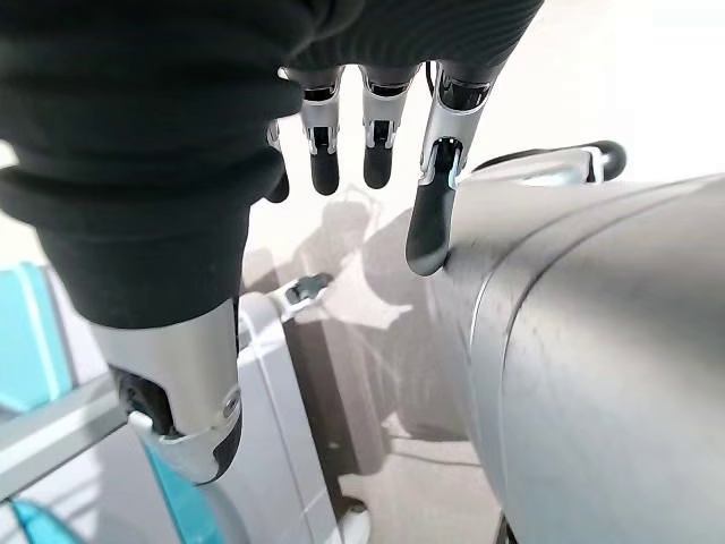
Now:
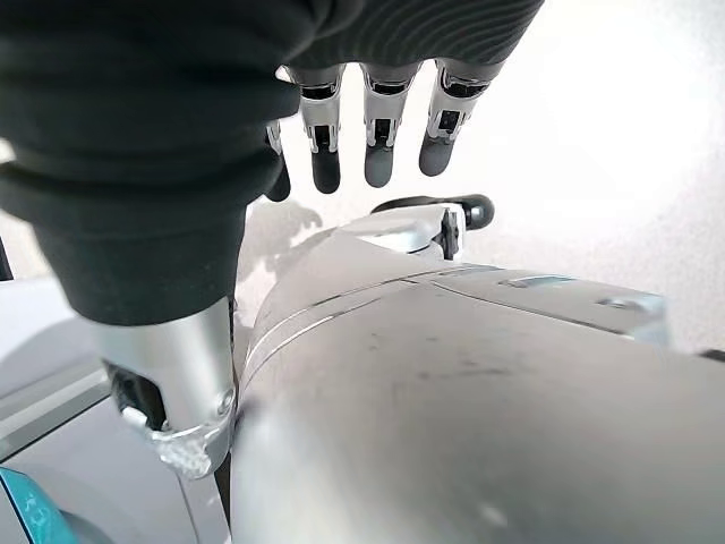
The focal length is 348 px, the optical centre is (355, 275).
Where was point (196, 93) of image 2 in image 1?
on the gripper
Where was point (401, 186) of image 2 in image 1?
[497, 148]
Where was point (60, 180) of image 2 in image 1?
on the gripper
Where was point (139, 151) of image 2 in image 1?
on the gripper
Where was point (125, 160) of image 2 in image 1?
on the gripper
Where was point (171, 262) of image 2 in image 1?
on the gripper
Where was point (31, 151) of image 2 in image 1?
on the gripper
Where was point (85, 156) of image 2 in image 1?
on the gripper
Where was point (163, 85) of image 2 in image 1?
on the gripper
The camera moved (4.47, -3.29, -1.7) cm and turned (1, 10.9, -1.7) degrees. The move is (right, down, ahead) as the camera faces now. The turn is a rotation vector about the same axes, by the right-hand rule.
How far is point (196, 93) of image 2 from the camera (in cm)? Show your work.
Same point in image 1: it moves with the camera, so can't triangulate
Depth by eye ≈ 4.3 cm
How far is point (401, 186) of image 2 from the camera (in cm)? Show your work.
Same point in image 1: (497, 148)
Lens distortion: small
With the camera's turn undone = (497, 148) rotated by (-1, -10.9, 1.7) degrees = (427, 165)
Shift in x = 427 - 401 = 26 px
Pixels from centre = 427 - 355 = 72 px
Depth = (focal length · move right - pixels from centre · move ahead) / shift = (348 · 4.47 - 72 · (-1.7)) / 26 = (1555.56 - (-122.4)) / 26 = 1677.96 / 26 = 64.5 cm
